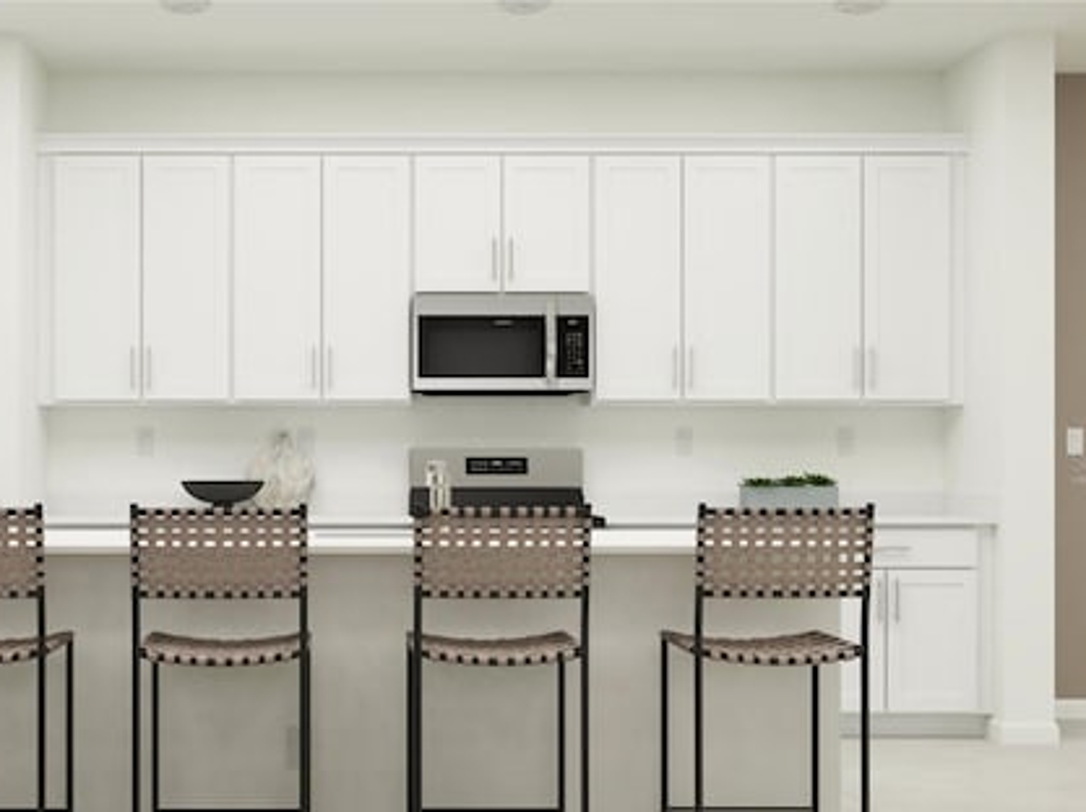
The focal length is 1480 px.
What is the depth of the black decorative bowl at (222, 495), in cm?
593.8
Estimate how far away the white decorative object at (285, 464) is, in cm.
652.0
